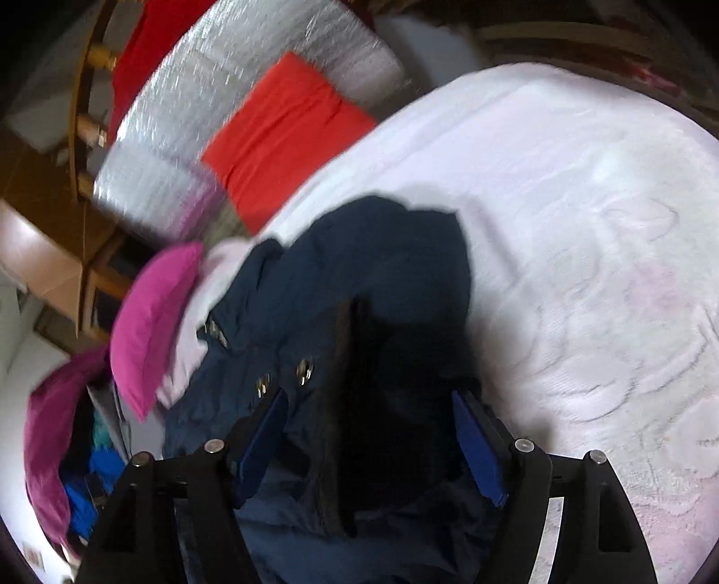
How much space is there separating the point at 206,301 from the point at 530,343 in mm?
523

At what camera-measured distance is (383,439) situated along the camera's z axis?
10.8 cm

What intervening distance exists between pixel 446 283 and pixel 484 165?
0.140 m

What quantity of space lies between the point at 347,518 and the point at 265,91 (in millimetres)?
783

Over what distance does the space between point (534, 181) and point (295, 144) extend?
1.696ft

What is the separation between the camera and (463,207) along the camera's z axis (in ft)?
0.628

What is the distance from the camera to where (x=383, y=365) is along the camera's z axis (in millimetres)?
125

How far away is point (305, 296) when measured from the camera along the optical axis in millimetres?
212

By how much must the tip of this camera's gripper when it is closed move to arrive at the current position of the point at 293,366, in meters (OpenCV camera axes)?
(-0.042, -0.007, 0.024)

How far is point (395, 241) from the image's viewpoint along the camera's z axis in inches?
6.41

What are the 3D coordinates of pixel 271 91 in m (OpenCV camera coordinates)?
(-0.225, -0.546, 0.478)

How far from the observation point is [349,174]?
0.368m

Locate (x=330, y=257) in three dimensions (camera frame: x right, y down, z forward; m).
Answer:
(-0.025, -0.044, 0.205)

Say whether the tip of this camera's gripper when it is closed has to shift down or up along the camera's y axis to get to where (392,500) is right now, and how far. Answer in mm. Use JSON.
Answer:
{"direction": "down", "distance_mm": 40}

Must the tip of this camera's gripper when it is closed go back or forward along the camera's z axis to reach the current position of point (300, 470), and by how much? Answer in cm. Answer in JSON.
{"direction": "back", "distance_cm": 2.2}

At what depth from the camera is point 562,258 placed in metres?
0.126

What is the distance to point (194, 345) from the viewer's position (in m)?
0.479

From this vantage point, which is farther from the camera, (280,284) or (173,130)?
(173,130)

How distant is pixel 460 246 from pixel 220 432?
205 millimetres

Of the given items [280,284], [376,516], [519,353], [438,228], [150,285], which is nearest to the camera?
[376,516]

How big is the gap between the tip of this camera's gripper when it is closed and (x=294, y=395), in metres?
0.040

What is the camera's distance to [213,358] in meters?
0.325

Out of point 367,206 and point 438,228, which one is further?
point 367,206

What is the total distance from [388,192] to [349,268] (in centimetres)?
13.9

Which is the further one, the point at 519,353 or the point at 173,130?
the point at 173,130

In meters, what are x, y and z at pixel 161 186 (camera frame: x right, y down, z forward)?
(-0.646, -0.411, 0.631)

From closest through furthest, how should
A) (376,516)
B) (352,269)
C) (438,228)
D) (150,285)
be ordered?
(376,516)
(438,228)
(352,269)
(150,285)
